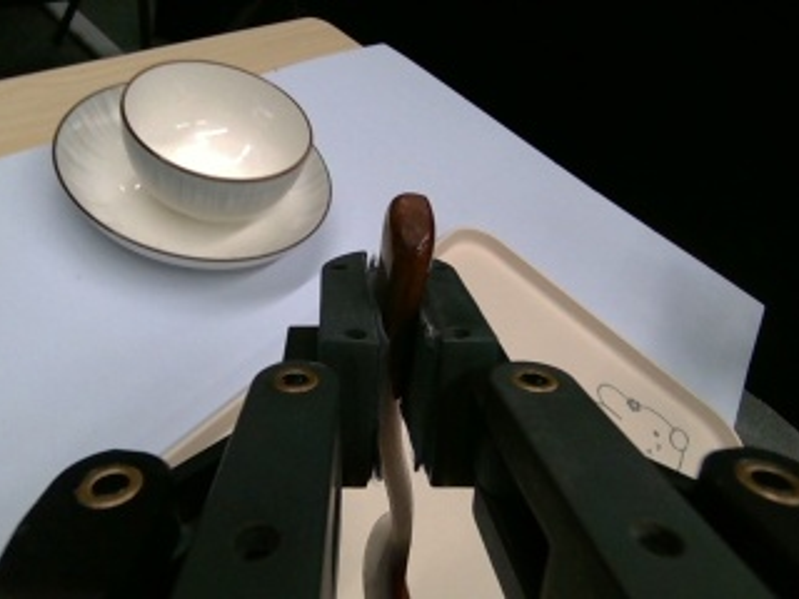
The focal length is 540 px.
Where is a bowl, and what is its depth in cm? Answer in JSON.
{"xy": [215, 128], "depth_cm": 37.3}
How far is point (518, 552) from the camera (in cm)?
7.2
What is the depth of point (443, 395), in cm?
8.3
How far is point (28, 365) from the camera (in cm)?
27.4
